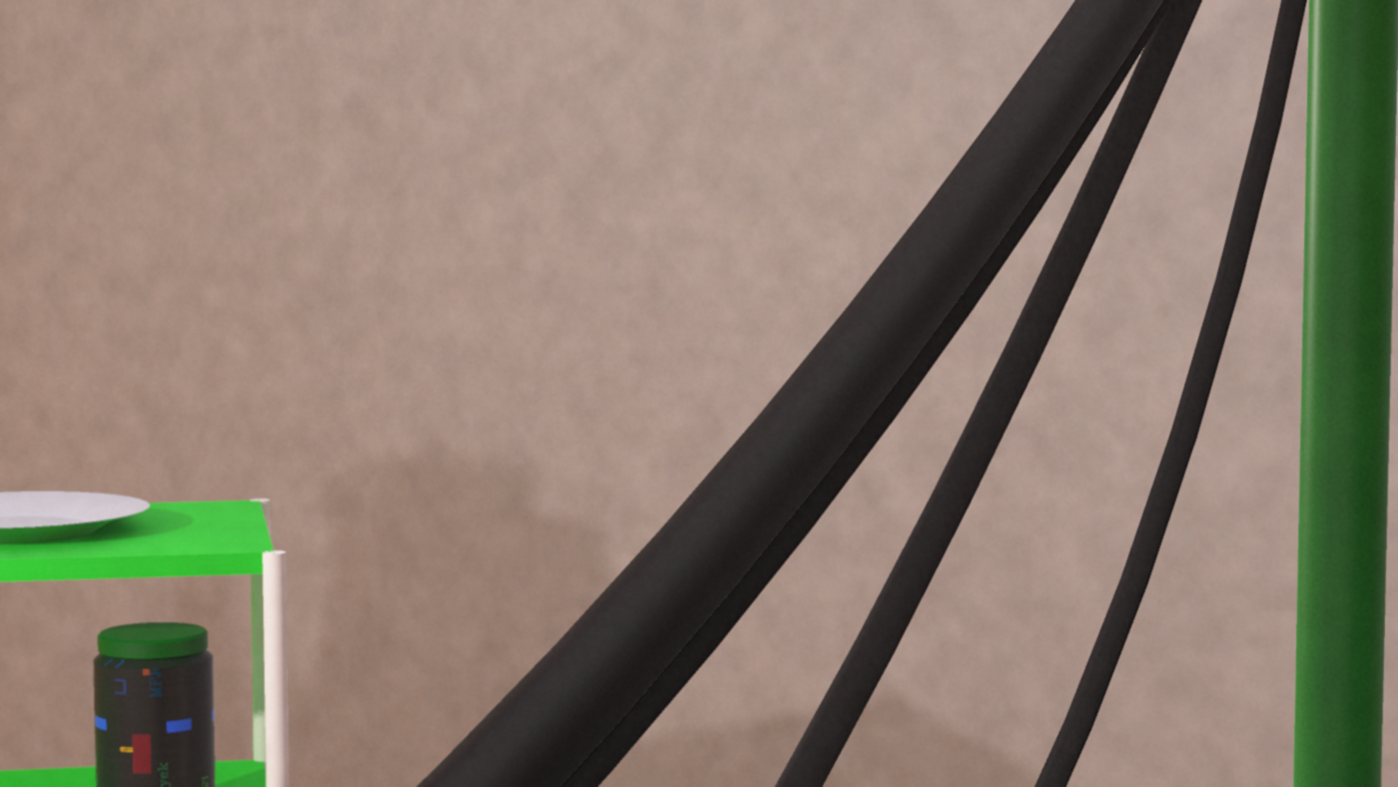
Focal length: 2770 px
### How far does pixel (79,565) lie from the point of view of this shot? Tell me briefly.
Close to 196cm.

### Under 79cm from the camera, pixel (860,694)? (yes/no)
Yes

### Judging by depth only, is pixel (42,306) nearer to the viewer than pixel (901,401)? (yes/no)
No

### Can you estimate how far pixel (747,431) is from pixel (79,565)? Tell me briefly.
Straight line: 166cm.

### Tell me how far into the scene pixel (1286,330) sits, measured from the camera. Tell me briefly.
The camera is 320cm from pixel (1286,330).

